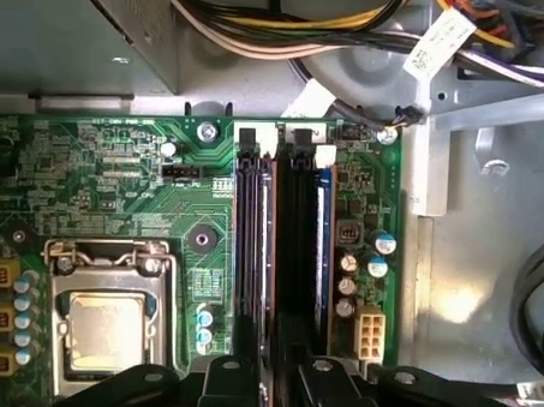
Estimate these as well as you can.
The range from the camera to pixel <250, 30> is 17.8 centimetres.
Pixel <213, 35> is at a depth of 17.4 centimetres.
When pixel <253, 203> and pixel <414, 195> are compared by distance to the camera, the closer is pixel <253, 203>.
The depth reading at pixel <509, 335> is 22.7 centimetres.
